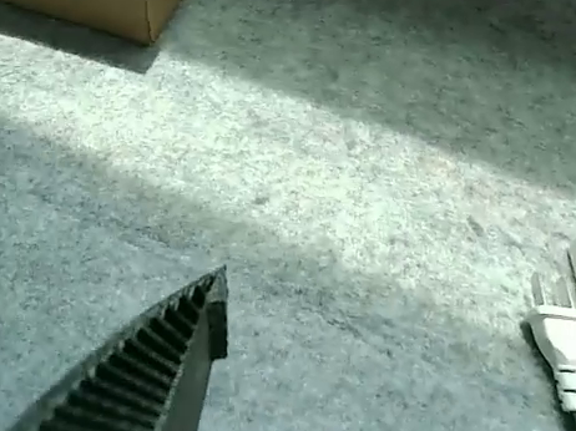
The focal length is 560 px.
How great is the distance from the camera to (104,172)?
0.817 ft

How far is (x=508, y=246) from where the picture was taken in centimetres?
25.8

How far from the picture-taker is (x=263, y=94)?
288mm

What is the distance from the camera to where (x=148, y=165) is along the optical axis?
25.5 cm

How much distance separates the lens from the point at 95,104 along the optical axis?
26.9cm

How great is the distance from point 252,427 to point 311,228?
87mm

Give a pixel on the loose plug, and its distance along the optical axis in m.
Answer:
[559,331], 0.226 m

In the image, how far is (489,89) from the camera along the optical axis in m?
0.31

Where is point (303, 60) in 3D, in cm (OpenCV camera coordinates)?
(0.8, -8.4, 30.4)

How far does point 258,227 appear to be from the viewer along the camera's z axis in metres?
0.24

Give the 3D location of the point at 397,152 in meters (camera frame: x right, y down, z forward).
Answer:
(0.053, -0.031, 0.278)

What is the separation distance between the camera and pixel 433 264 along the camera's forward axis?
247mm

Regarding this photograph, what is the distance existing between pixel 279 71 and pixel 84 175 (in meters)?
0.12

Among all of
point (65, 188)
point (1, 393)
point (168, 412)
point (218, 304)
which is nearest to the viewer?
point (168, 412)

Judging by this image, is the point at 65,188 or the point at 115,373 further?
the point at 65,188

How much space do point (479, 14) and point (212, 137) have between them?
190mm

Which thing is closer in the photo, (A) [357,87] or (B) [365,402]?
(B) [365,402]

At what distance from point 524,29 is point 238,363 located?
266 millimetres
